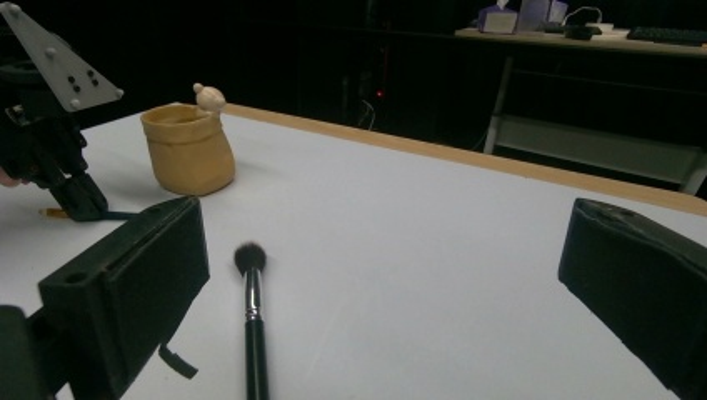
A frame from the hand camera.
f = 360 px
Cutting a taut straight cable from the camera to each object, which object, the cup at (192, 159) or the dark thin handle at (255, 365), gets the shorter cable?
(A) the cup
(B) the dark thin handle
B
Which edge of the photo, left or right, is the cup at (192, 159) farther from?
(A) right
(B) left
A
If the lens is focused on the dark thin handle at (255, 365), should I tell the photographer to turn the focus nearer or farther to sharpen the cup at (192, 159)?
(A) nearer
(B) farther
B
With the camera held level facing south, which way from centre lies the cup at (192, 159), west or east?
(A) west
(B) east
B
